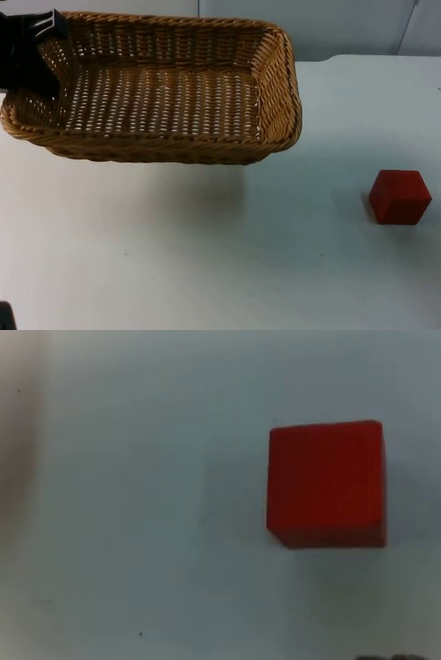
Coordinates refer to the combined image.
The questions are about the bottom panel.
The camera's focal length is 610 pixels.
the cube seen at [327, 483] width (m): 0.051
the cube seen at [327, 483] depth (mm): 276
